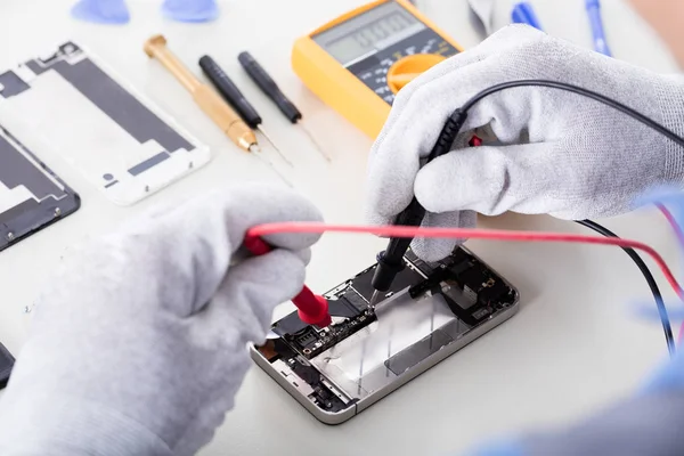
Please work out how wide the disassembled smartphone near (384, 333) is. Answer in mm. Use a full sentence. A gripper closing on the disassembled smartphone near (384, 333) needs an opening of about 56 mm.
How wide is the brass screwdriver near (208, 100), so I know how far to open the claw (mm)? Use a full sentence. Edge to edge, the brass screwdriver near (208, 100) spans 12 mm.
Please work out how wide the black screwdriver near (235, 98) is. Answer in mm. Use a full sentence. The true width of the black screwdriver near (235, 98) is 9 mm.
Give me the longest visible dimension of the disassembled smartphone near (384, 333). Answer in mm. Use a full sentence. End to end, the disassembled smartphone near (384, 333) spans about 119 mm.
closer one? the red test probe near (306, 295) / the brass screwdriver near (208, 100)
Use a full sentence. Between the red test probe near (306, 295) and the brass screwdriver near (208, 100), the one more in the foreground is the red test probe.
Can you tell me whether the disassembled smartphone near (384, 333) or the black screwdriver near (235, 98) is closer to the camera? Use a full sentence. Of the black screwdriver near (235, 98) and the disassembled smartphone near (384, 333), the one nearer the lens is the disassembled smartphone.
